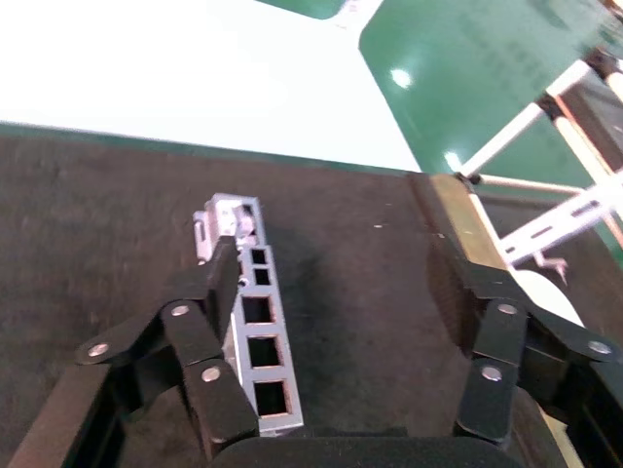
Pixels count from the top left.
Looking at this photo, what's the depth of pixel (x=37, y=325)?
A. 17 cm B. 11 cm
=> A
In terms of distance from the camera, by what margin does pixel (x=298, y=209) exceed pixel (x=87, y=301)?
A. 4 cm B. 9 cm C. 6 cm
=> B
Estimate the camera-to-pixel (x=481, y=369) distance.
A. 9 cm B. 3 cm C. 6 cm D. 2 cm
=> A
